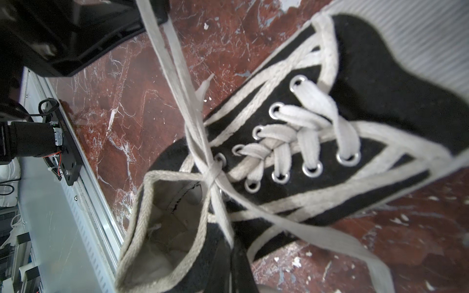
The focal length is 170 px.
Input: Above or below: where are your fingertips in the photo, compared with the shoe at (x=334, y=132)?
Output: below
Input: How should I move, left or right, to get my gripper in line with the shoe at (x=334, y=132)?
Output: right
